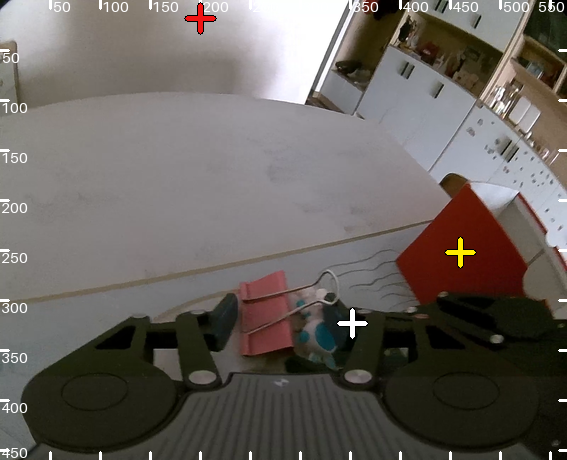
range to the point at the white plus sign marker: 4.2 inches
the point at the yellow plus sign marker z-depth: 7.0 inches
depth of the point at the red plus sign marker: 25.1 inches
